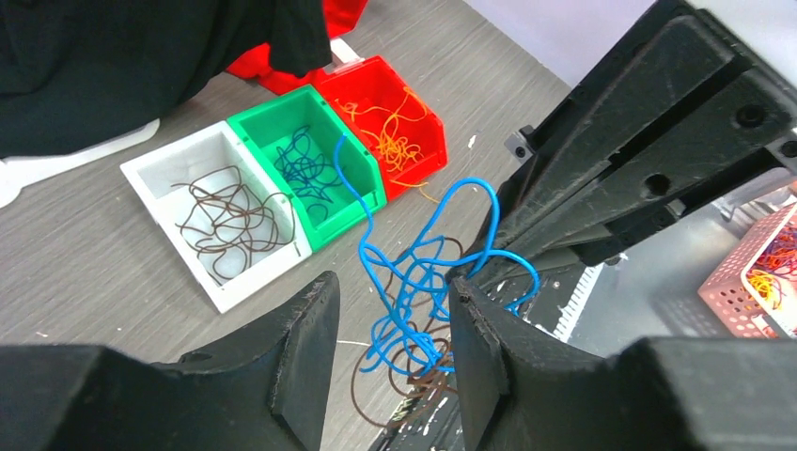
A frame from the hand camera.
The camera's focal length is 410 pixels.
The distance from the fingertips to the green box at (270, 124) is 432 millimetres.
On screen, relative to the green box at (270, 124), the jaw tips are lower.
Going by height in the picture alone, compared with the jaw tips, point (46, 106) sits higher.
